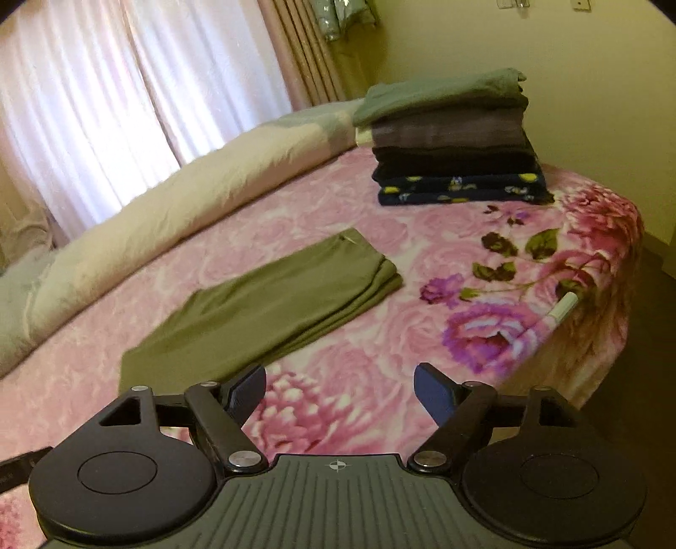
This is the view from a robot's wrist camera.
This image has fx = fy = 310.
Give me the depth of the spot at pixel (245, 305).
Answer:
Its depth is about 424 mm.
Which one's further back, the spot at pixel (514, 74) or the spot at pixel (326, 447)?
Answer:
The spot at pixel (514, 74) is more distant.
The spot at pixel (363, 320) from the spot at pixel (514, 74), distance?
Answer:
~441 mm
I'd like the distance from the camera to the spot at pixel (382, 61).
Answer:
About 1643 mm.
